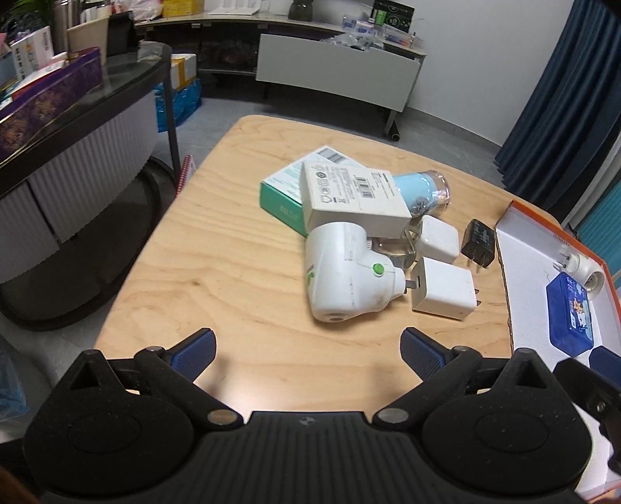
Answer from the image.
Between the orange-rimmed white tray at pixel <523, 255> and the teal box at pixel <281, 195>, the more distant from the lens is the orange-rimmed white tray.
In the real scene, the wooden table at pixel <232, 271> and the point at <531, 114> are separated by 167 centimetres, point to point.
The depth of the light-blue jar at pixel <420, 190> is 26 centimetres.
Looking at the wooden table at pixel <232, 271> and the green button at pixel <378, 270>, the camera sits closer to the green button.
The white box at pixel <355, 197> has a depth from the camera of 20 centimetres.
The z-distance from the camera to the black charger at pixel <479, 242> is 26 centimetres.
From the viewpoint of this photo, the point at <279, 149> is 33 centimetres away.
